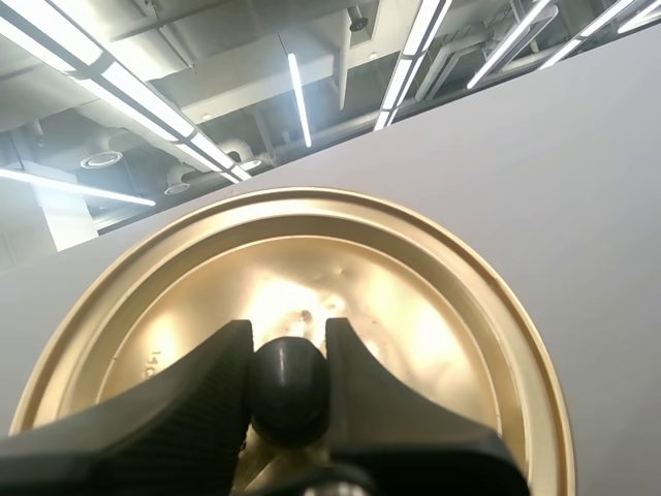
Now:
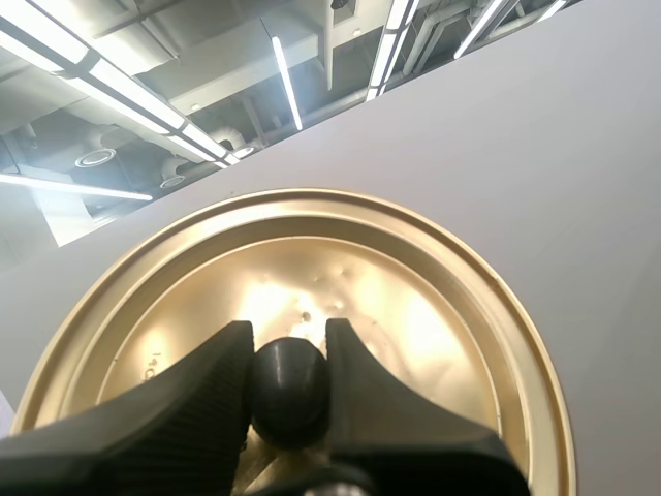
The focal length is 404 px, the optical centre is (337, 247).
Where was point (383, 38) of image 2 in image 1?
[399, 63]
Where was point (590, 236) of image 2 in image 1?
[626, 290]
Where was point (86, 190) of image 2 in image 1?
[89, 191]
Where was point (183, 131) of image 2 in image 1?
[191, 140]
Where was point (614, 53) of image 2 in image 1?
out of view
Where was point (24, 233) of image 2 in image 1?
[21, 229]
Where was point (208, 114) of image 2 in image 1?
[218, 124]
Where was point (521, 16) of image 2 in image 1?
[535, 52]
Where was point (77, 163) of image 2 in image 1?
[83, 164]
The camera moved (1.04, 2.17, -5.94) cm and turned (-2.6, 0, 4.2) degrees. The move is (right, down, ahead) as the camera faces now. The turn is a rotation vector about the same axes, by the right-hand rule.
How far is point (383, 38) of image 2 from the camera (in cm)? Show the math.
Match in image 1: (399, 63)
Lens distortion: small
With the camera's turn undone = (399, 63) rotated by (2.6, 0, -4.2) degrees = (386, 36)
Shift in x = 386 - 383 = 3 px, too small to triangulate
Estimated depth ≈ 349.8 cm
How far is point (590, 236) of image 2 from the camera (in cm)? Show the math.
Match in image 1: (626, 290)
Lens distortion: small
With the camera's turn undone = (626, 290) rotated by (2.6, 0, -4.2) degrees = (627, 250)
Shift in x = 627 - 590 = 37 px
Pixels from centre = 627 - 337 = 290 px
Depth = (focal length * move right - pixels from centre * move ahead) / shift = (404 * 1.04 - 290 * (-5.94)) / 37 = (420.16 - (-1722.6)) / 37 = 2142.76 / 37 = 57.9 cm
